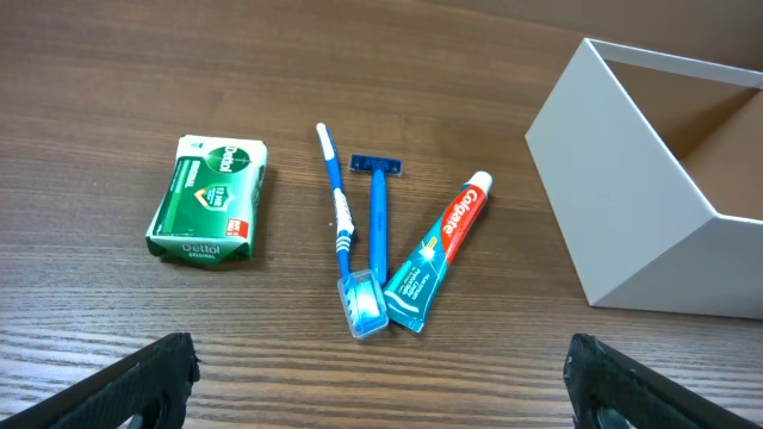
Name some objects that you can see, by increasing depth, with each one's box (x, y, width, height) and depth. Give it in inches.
- blue razor: [316, 123, 73, 215], 8.8 in
- green soap box: [145, 135, 122, 130], 8.8 in
- white box: [526, 39, 237, 279], 8.9 in
- red toothpaste tube: [384, 172, 108, 160], 9.2 in
- blue toothbrush: [316, 123, 38, 155], 10.3 in
- blue razor: [349, 154, 53, 132], 11.9 in

